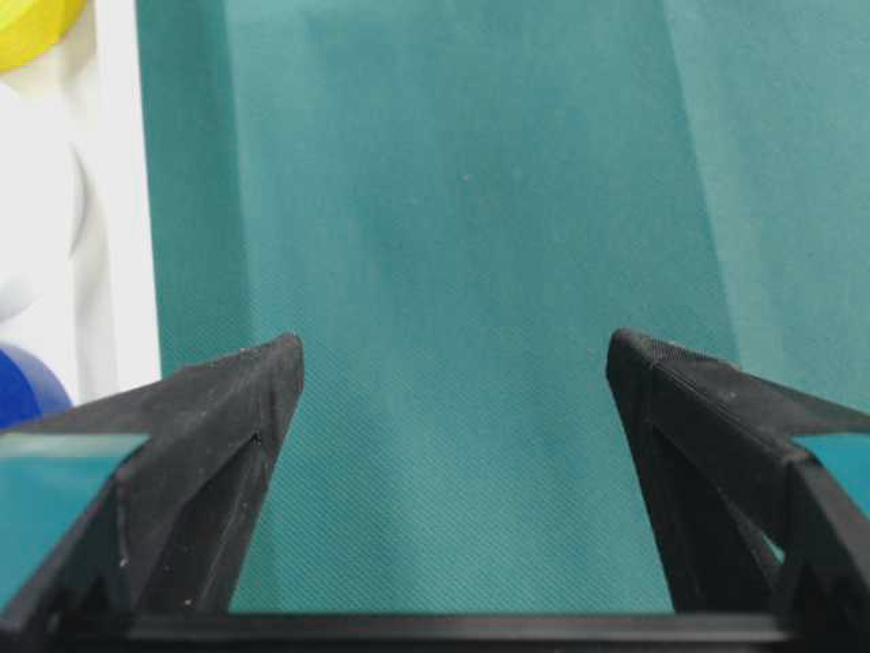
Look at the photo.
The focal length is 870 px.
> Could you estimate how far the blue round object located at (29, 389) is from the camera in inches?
9.3 inches
